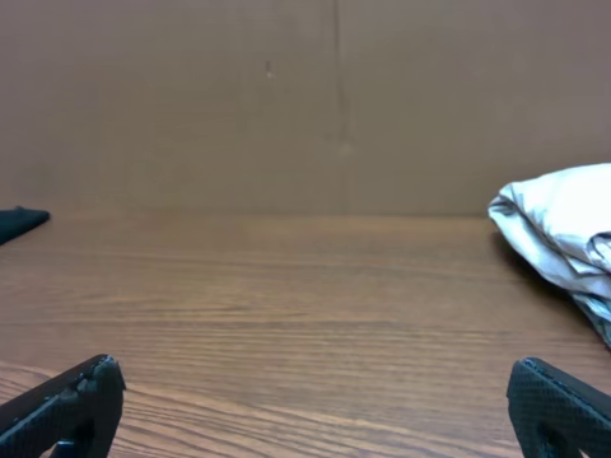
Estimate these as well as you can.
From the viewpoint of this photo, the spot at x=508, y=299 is 0.42 m away.
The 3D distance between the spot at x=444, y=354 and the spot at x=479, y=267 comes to 0.16 m.
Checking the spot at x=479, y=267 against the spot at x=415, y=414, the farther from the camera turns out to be the spot at x=479, y=267.
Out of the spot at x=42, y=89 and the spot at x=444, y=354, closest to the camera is the spot at x=444, y=354.
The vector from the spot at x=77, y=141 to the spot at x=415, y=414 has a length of 0.70 m.
